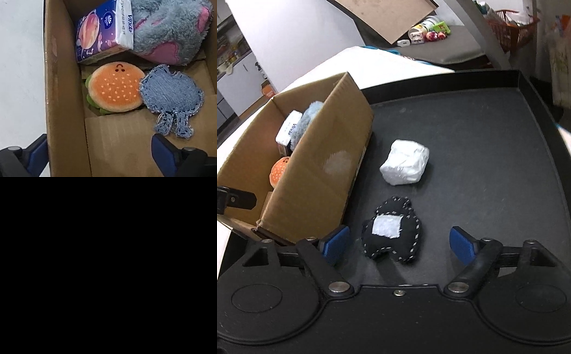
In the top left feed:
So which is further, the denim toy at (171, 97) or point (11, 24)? Point (11, 24)
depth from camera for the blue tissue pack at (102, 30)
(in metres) 0.202 metres
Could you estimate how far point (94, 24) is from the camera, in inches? 8.4 inches
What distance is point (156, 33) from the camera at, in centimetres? 18.5 centimetres
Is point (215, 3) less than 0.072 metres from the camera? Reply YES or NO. NO
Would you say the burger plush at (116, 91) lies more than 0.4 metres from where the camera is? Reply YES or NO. NO
